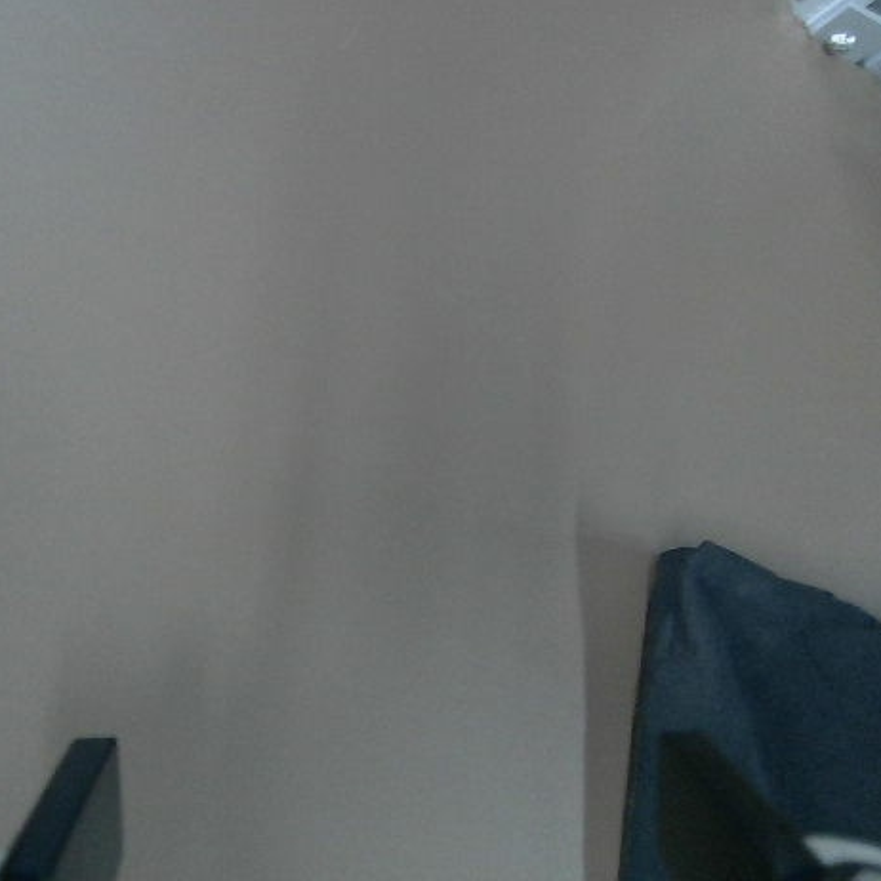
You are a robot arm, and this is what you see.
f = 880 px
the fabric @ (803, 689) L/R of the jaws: Right.
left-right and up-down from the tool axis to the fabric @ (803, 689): 132 mm right, 31 mm down.
